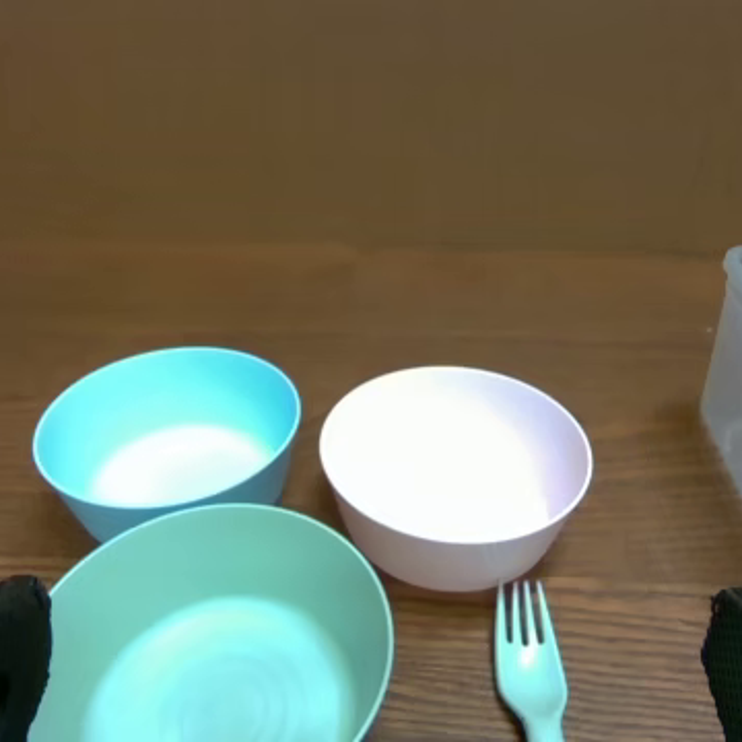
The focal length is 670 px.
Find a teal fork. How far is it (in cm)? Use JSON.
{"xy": [530, 668], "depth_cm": 24.6}
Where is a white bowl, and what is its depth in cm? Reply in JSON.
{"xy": [456, 454], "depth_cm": 34.4}
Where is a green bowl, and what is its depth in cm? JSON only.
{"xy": [223, 631], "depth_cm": 26.2}
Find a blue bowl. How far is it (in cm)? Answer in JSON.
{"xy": [163, 435], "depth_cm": 36.0}
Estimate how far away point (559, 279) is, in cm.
54.5
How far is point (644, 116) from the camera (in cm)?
52.7
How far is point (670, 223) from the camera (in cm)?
57.5
